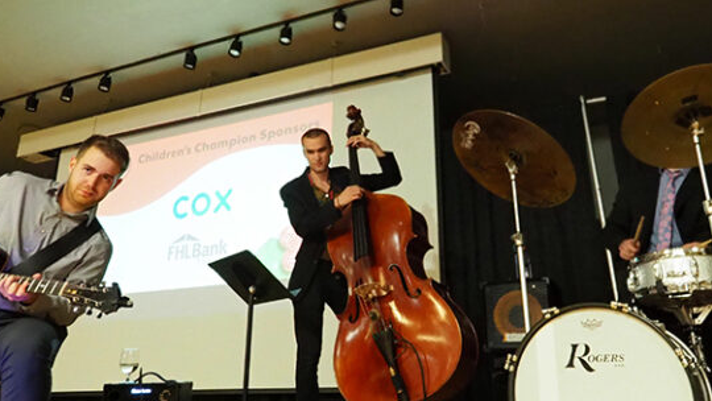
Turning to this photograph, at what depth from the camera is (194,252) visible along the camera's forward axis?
188 inches

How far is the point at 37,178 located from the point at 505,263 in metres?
3.57

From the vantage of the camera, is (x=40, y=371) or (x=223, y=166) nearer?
(x=40, y=371)

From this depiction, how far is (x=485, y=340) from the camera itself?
376 centimetres

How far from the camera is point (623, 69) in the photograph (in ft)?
15.7

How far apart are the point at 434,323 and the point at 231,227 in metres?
2.77

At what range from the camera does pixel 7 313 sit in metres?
1.89

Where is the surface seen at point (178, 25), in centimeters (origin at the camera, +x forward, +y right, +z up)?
(450, -138, 138)

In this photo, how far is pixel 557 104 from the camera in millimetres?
5299

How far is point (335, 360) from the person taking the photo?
2.39 m

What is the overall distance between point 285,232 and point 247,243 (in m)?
0.38

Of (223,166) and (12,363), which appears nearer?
(12,363)

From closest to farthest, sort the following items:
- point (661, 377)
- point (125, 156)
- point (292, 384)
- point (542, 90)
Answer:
point (661, 377) < point (125, 156) < point (292, 384) < point (542, 90)

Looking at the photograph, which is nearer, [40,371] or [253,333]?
[40,371]

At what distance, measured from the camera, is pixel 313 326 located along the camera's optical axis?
2766mm

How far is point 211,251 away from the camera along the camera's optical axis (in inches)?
184

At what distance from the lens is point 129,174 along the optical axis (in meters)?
5.38

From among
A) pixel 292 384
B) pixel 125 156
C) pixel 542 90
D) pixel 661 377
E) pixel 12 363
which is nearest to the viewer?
pixel 661 377

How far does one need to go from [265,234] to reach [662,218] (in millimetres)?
2894

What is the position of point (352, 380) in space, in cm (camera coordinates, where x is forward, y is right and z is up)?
(233, -1, -75)

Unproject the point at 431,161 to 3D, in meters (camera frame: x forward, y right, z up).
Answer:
(4.13, 0.58, 0.29)

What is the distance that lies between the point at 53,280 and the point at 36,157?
4.98m

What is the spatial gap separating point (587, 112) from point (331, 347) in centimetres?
303
